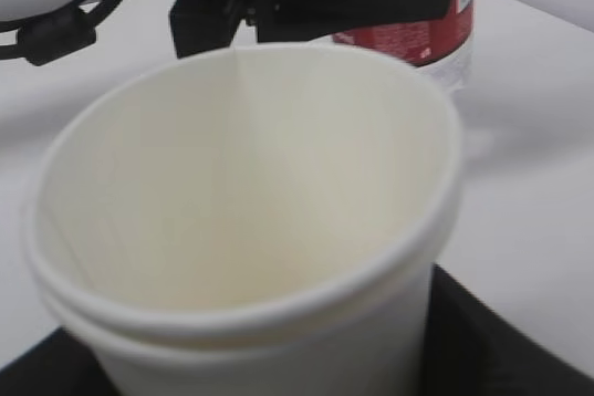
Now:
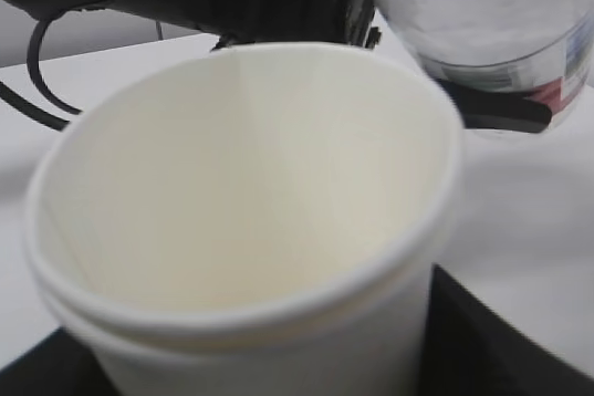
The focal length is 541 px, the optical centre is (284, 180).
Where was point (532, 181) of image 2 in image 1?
[480, 101]
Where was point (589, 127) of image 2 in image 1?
[538, 47]
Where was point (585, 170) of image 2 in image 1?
[531, 87]
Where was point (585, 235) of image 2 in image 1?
[527, 145]
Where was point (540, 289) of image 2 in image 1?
[481, 196]
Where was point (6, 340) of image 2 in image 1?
out of view
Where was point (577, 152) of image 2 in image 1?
[525, 71]
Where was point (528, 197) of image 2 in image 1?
[475, 116]
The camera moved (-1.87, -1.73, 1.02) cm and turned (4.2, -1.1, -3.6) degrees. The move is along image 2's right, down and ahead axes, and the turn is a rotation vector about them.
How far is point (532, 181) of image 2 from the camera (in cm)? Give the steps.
In image 1: (480, 101)
Lens distortion: small
Corrected for the turn = (480, 101) rotated by (-4.2, 1.1, 3.6) degrees = (494, 153)
Parallax in x = 494 - 532 = -38 px
Pixels from centre = 494 - 284 = 210 px
Depth = (focal length × move right - pixels from centre × move ahead) / parallax = (541 × (-1.87) - 210 × 1.02) / (-38) = (-1011.67 - 214.2) / (-38) = -1225.87 / (-38) = 32.3 cm
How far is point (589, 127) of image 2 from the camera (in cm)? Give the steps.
In image 1: (538, 47)
Lens distortion: small
Corrected for the turn = (538, 47) rotated by (-4.2, 1.1, 3.6) degrees = (554, 104)
Parallax in x = 554 - 589 = -35 px
Pixels from centre = 554 - 284 = 270 px
Depth = (focal length × move right - pixels from centre × move ahead) / parallax = (541 × (-1.87) - 270 × 1.02) / (-35) = (-1011.67 - 275.4) / (-35) = -1287.07 / (-35) = 36.8 cm
